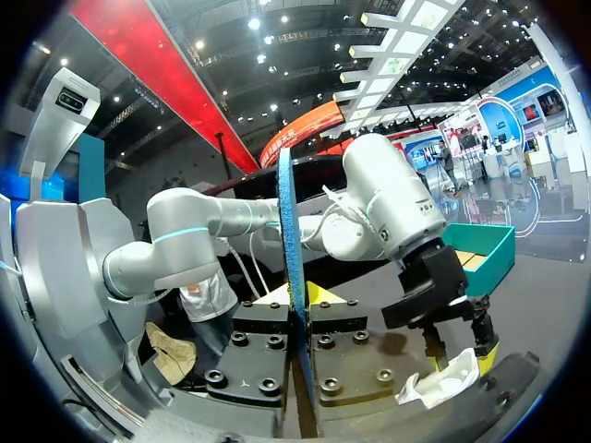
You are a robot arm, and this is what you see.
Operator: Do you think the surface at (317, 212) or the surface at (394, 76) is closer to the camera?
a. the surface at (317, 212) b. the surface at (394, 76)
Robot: a
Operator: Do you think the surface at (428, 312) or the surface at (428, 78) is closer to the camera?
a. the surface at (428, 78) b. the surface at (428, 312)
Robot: b
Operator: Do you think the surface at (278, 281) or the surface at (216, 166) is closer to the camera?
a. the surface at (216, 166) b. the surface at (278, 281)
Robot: b
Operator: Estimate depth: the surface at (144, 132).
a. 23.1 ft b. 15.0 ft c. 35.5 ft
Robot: b
